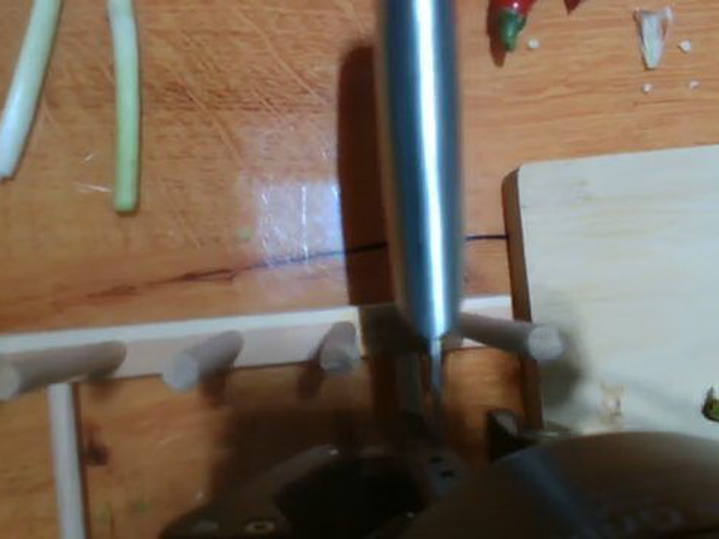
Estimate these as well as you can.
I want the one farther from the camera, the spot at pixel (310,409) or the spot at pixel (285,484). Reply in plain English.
Out of the spot at pixel (310,409) and the spot at pixel (285,484), the one further from the camera is the spot at pixel (310,409).

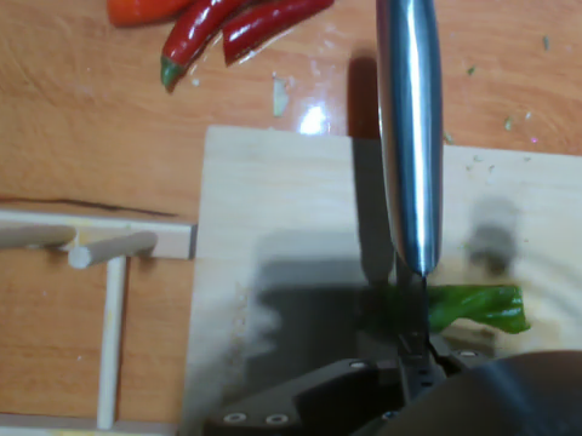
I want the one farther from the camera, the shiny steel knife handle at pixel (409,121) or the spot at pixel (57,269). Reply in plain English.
Out of the shiny steel knife handle at pixel (409,121) and the spot at pixel (57,269), the one further from the camera is the spot at pixel (57,269).

